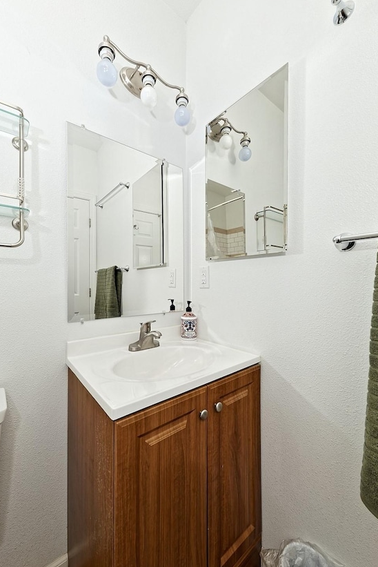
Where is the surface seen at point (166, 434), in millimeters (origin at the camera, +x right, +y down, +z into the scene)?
(-66, 439, 755)

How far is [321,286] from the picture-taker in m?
0.93

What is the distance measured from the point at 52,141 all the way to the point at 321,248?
113cm

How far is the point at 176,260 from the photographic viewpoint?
1.49 meters

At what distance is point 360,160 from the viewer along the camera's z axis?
2.74ft

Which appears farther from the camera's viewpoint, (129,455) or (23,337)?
(23,337)

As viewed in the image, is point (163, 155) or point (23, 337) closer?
point (23, 337)

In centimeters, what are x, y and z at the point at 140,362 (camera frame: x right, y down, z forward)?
(-22, 35, 114)

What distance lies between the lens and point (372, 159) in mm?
810

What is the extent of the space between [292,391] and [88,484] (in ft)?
2.55

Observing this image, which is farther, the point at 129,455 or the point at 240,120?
the point at 240,120

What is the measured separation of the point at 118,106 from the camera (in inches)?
48.8

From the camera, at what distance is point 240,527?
1014 mm

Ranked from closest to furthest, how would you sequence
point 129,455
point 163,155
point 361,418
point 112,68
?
point 129,455, point 361,418, point 112,68, point 163,155

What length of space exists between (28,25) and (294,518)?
214 centimetres

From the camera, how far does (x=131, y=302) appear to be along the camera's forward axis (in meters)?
1.30

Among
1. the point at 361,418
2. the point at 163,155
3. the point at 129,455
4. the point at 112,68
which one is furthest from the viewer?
the point at 163,155

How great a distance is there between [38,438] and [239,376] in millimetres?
830

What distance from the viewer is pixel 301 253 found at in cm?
99

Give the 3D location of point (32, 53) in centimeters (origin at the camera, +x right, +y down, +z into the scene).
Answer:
(-61, -90, 98)

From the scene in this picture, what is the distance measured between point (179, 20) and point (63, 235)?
4.85 feet

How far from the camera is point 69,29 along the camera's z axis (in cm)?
108

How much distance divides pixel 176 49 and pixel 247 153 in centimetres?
88
